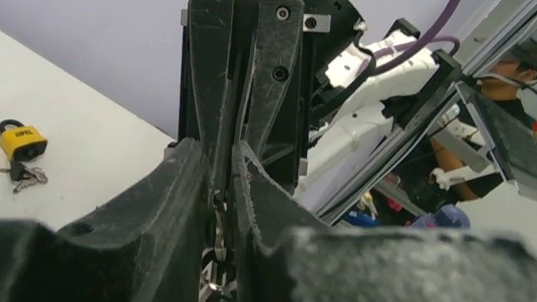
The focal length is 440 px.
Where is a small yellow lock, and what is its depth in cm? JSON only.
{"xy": [21, 139], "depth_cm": 54.8}
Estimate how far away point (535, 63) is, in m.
0.722
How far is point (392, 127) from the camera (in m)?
0.552
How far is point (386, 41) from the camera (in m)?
0.481
